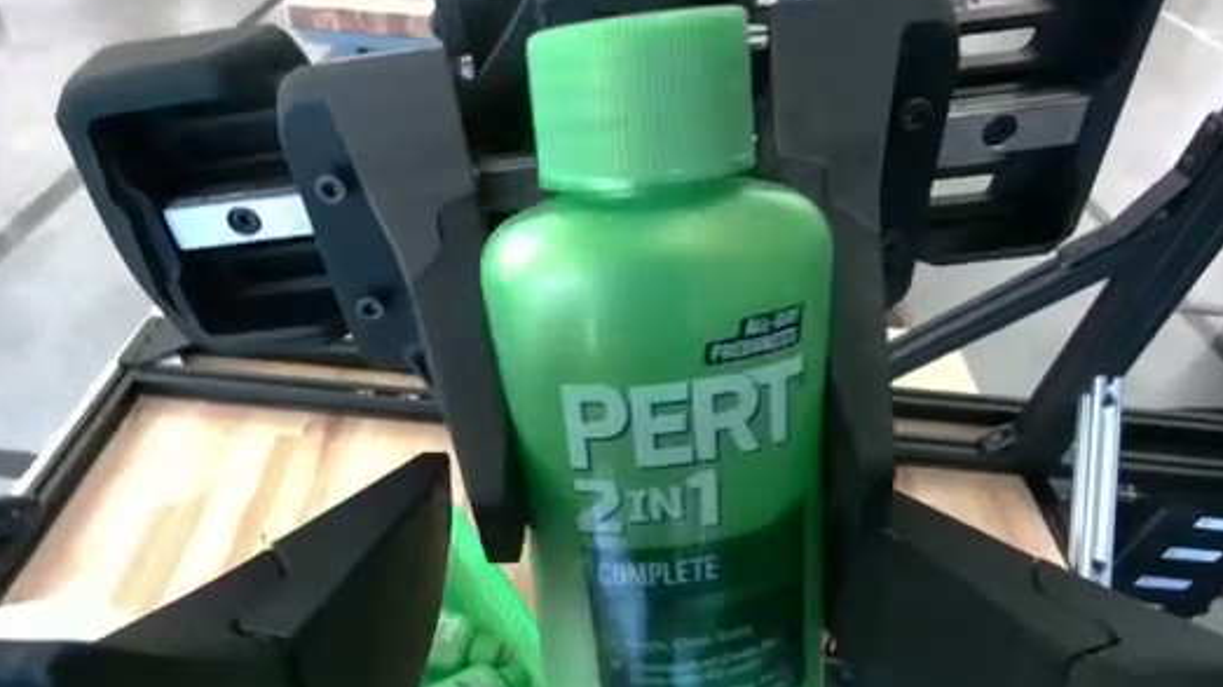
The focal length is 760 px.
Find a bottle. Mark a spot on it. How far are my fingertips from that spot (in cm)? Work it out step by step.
Where the fingertips would meet: pixel (630, 505), depth ≈ 11.0 cm
Bottle: pixel (657, 280), depth ≈ 7.3 cm
Ahead = object depth − fingertip depth = 7.3 − 11.0 = -3.7 cm
Right of the fingertips ≈ -0.1 cm
Down from the fingertips ≈ -2.8 cm
Straight-line distance = √(ahead² + right² + down²) = √((-3.7)² + (-0.1)² + (-2.8)²) = 4.6 cm
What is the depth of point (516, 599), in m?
0.447
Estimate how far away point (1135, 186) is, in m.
3.011
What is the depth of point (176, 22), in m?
3.670
